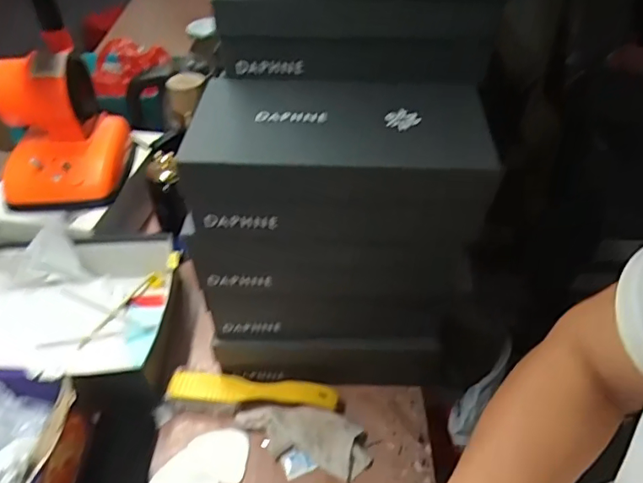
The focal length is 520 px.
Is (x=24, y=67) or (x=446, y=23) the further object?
(x=24, y=67)

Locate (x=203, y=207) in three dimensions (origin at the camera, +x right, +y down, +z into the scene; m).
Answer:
(-0.116, -0.034, 0.512)

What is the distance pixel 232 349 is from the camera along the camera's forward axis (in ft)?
2.28

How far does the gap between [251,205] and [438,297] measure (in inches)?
10.17

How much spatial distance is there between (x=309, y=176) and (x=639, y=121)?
111.3cm

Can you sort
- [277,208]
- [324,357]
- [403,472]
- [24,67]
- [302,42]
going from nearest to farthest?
1. [277,208]
2. [302,42]
3. [403,472]
4. [324,357]
5. [24,67]

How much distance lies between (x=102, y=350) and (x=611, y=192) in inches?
52.16

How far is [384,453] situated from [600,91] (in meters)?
0.95

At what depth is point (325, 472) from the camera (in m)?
0.65

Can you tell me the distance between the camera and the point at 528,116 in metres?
1.12

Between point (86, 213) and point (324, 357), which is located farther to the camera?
point (86, 213)

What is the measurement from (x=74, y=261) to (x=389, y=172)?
0.57m

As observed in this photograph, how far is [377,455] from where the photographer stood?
657mm

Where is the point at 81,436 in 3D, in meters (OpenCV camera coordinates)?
(-0.279, 0.227, 0.602)

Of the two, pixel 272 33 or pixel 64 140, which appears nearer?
pixel 272 33

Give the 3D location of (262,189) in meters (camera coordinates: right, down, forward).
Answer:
(-0.056, -0.049, 0.491)

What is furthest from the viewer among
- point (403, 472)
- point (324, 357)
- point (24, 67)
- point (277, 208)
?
point (24, 67)

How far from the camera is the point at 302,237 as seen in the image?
53.4cm

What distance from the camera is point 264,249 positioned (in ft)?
1.82

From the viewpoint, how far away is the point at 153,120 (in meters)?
1.06

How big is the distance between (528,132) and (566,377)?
0.92 metres

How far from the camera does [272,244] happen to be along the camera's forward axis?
54.5 cm

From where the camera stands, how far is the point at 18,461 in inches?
19.64
